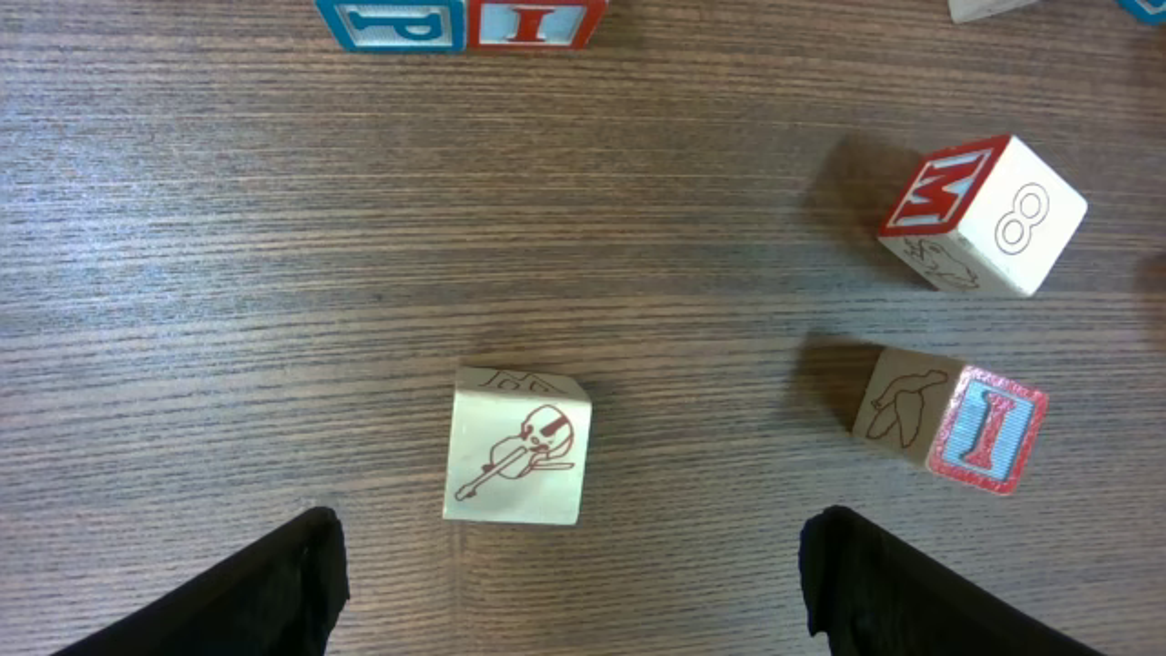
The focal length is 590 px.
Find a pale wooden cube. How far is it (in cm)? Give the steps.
Position in the image: (950, 416)
Edges: (929, 469), (969, 366)
Apparent size = sqrt((969 - 929)**2 + (469 - 366)**2) = 110 px
Real size ~ 2.8 cm
Depth = focal length * real size / apparent size = 590 * 2.8 / 110 = 15.0 cm
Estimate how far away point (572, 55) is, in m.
0.150
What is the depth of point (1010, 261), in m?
0.146
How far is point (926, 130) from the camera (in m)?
0.172
